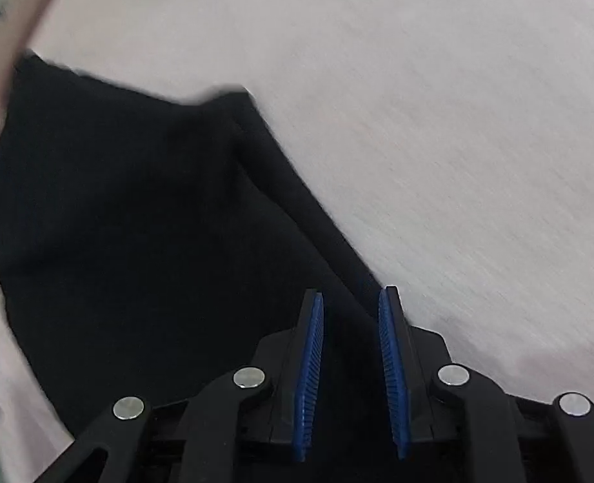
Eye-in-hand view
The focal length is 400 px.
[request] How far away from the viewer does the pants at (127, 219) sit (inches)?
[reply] 9.1in
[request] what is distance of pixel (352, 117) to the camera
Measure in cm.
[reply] 18.2cm
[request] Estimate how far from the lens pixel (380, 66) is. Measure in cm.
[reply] 17.6cm
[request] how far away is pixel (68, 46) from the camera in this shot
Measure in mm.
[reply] 326mm
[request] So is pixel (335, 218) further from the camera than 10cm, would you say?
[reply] Yes
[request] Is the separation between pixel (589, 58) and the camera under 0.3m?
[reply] Yes
